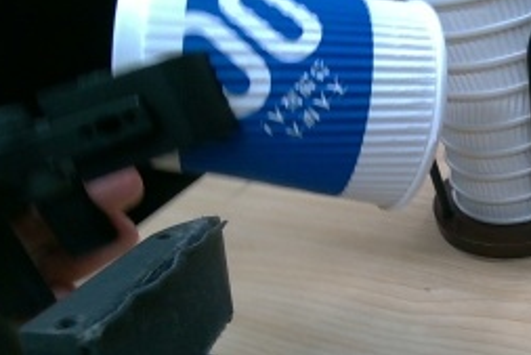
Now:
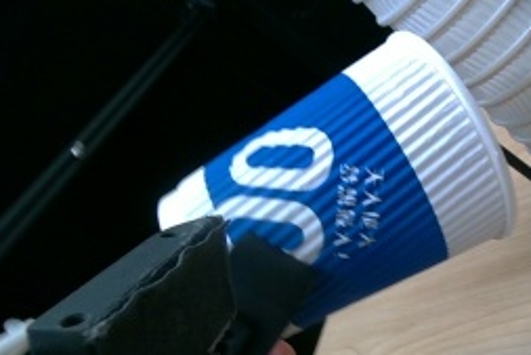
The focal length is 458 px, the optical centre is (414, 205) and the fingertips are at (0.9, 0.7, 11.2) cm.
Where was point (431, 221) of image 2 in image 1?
[353, 153]
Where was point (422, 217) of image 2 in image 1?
[349, 145]
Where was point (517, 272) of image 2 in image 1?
[374, 250]
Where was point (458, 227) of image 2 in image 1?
[368, 174]
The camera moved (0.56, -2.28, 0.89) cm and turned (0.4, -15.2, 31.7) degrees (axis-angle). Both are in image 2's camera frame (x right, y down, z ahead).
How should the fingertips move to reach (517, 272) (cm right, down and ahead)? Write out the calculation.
In image 1: (374, 250)
Lens distortion: small
Corrected for the turn = (374, 250) rotated by (-0.4, 15.2, -31.7) degrees = (522, 235)
Disparity in y = 235 - 272 = -37 px
Pixels from centre = 235 - 205 = 30 px
Depth = (focal length × move down - pixels from centre × move ahead) / disparity = (458 × (-2.28) - 30 × 0.89) / (-37) = (-1044.24 - 26.7) / (-37) = -1070.94 / (-37) = 28.9 cm
Right of the camera = (x - centre x) × depth / focal length = (517 - 414) × 28.9 / 458 = 6.5 cm
Down from the camera = (y - centre y) × depth / focal length = (272 - 205) × 28.9 / 458 = 4.2 cm
From the fingertips = (right, down, depth) - fingertips = (6.5, 4.2, 28.9) - (0.9, 0.7, 11.2) = (5.6, 3.5, 17.7) cm
Would closing now pinch that exact spot? no
